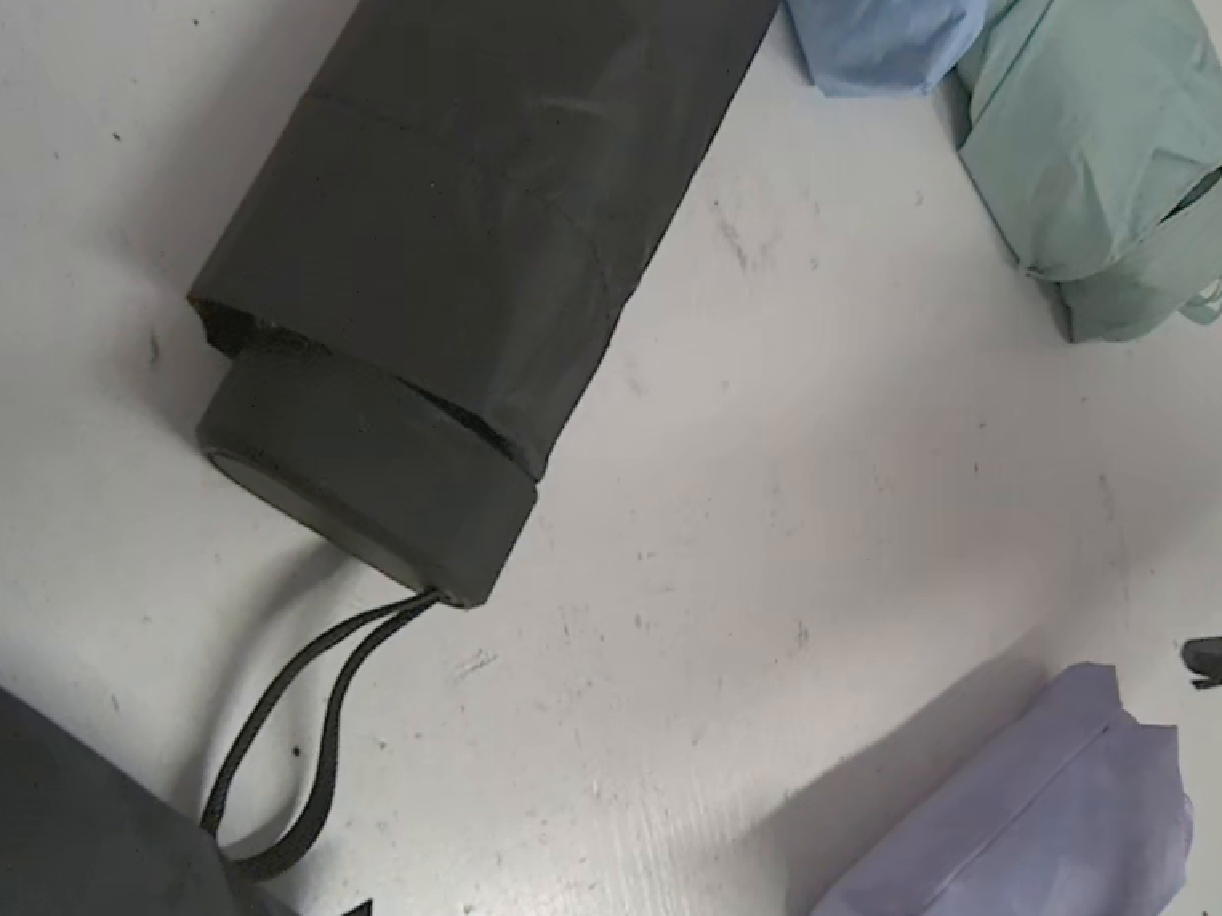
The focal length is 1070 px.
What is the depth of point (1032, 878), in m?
0.27
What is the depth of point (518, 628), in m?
0.22
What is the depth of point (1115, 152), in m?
0.31
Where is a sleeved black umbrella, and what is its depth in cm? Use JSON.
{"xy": [498, 31], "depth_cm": 18.0}
